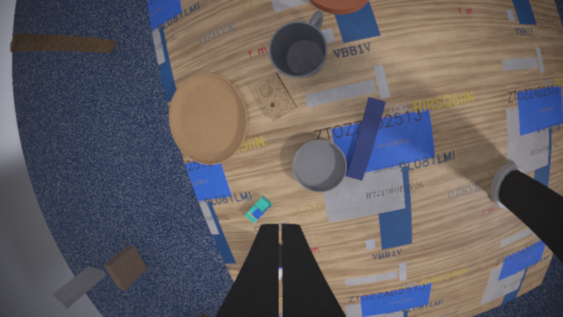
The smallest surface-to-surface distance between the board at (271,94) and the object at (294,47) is 1.8 cm.
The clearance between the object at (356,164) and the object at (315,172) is 0.5 cm.
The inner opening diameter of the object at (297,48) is 7.2 cm.
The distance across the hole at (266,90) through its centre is 2.2 cm.
